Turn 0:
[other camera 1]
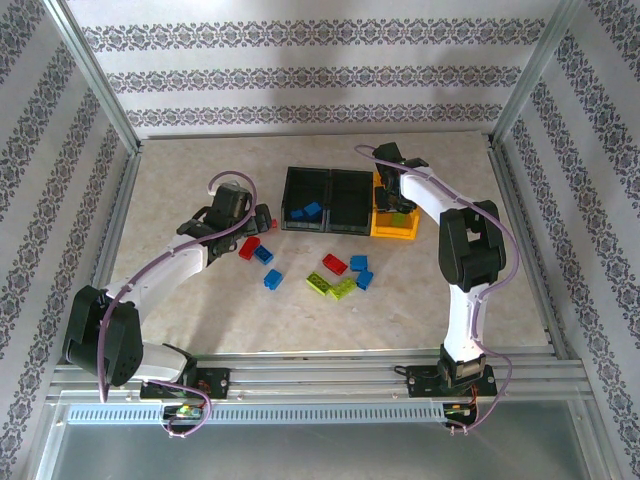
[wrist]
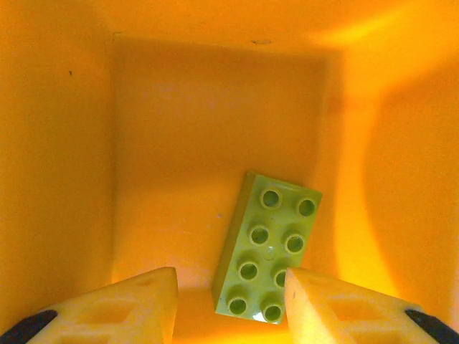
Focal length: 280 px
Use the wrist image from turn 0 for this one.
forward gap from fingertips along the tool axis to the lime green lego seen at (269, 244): 3 centimetres
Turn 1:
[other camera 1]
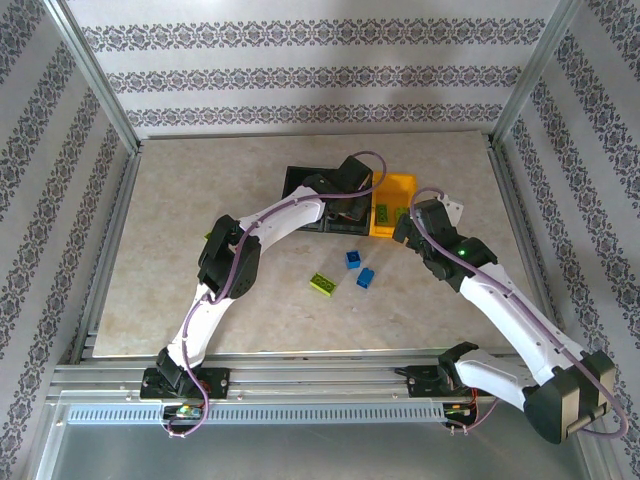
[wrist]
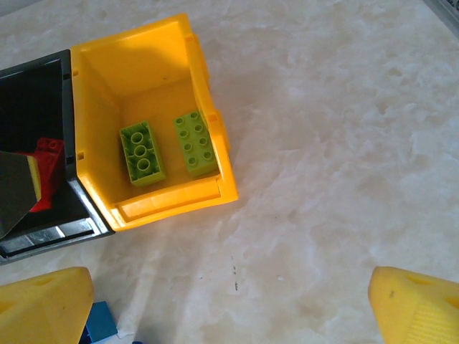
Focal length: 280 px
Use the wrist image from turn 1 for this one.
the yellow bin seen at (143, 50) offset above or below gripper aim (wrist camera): Up: 6 centimetres
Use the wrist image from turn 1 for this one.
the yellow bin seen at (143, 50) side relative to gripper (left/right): Left
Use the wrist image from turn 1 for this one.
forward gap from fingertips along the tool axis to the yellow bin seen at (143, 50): 25 centimetres
